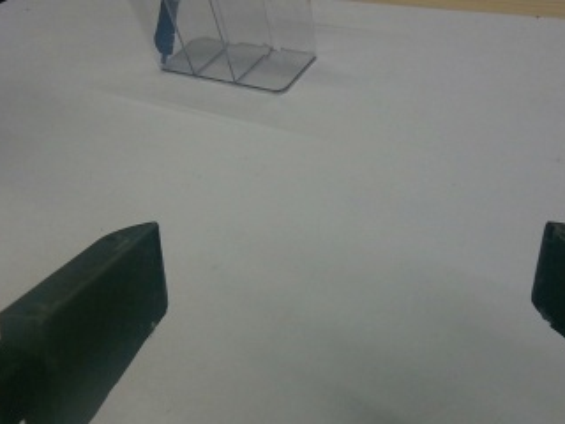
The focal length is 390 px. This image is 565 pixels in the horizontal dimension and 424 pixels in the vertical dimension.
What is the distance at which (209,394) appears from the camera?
154mm

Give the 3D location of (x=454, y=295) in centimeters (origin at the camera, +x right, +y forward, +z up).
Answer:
(7.5, 16.1, -3.6)

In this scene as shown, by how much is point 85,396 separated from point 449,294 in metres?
0.143

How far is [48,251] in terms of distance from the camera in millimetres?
220

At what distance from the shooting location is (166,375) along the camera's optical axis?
6.41 inches

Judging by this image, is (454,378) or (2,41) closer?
(454,378)

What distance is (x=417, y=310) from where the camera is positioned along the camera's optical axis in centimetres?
16.0

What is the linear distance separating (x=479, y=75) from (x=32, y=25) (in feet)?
1.554

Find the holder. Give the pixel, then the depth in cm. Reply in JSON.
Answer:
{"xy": [242, 48], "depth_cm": 27.2}

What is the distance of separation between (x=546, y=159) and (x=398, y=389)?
151 mm

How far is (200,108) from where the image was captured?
28.7cm

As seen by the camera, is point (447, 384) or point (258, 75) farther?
point (258, 75)

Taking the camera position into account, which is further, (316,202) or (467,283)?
(316,202)

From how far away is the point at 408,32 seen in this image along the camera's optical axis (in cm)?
31.0

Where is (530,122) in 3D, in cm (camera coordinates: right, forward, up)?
(15.0, 22.0, 5.4)

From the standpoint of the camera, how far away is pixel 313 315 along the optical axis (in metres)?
0.168

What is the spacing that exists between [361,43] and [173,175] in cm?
18.9

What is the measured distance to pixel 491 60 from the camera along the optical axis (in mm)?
266
